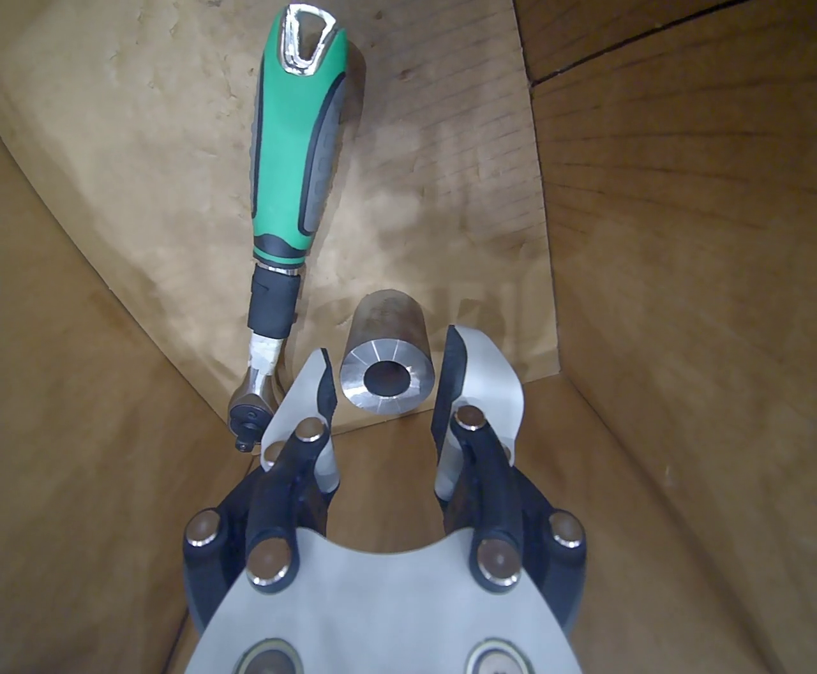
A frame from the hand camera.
<question>Depth to the short hollow metal cylinder, please.
[A] 1.6 inches
[B] 3.4 inches
[C] 2.3 inches
[D] 5.1 inches</question>
<answer>[D] 5.1 inches</answer>
<question>Depth to the green-handled ratchet wrench, please.
[A] 1.7 inches
[B] 4.2 inches
[C] 1.0 inches
[D] 2.7 inches</question>
<answer>[B] 4.2 inches</answer>
<question>the short hollow metal cylinder, width
[A] 0.6 inches
[B] 1.3 inches</question>
<answer>[B] 1.3 inches</answer>
<question>how long is the short hollow metal cylinder
[A] 4.9 inches
[B] 2.4 inches</question>
<answer>[B] 2.4 inches</answer>
<question>How far would I have to move to get from the green-handled ratchet wrench near (292,159) to the short hollow metal cylinder near (386,375) in a straight line?
[A] 6.9 inches
[B] 1.8 inches
[C] 3.5 inches</question>
<answer>[C] 3.5 inches</answer>
